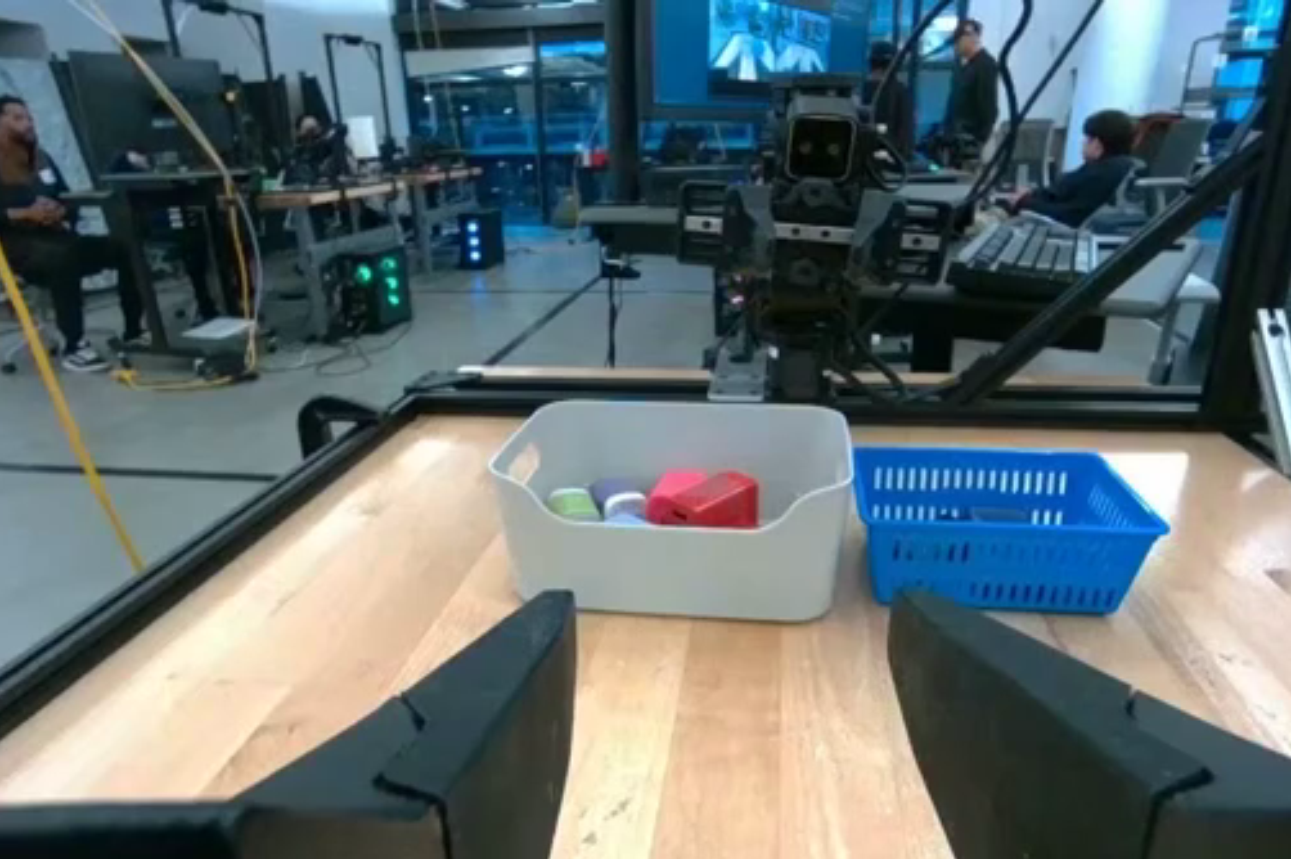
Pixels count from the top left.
For a two-finger grasp, how wide is the blue tray at column 1014, row 528?
[A] 21 centimetres
[B] 14 centimetres
[C] 30 centimetres
[D] 10 centimetres
=> [B] 14 centimetres
Tell me the distance from the viewpoint to the red block at column 716, row 502.
[A] 49 centimetres
[B] 239 centimetres
[C] 83 centimetres
[D] 141 centimetres
=> [A] 49 centimetres
Say the depth of the blue tray at column 1014, row 528.
[A] 42 centimetres
[B] 80 centimetres
[C] 153 centimetres
=> [A] 42 centimetres
